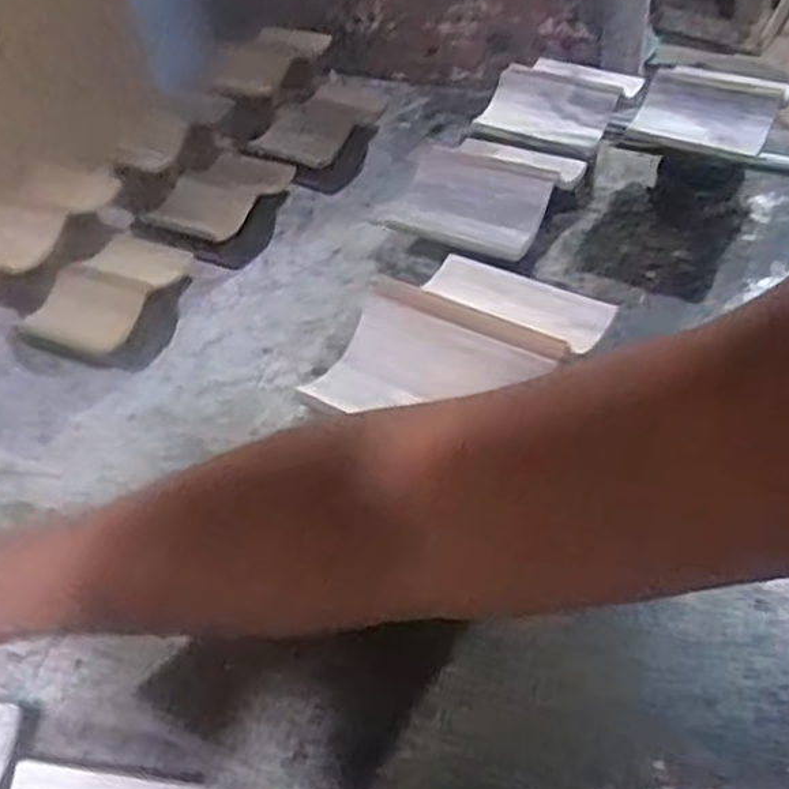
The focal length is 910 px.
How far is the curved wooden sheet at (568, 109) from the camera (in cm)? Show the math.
Edge pixels: (472, 127), (643, 80)
True span ~ 14.2 cm
Span in the image = sqrt((643 - 472)**2 + (127 - 80)**2) = 177 px
Depth = focal length * true span / span in the image = 910 * 14.2 / 177 = 73.0 cm
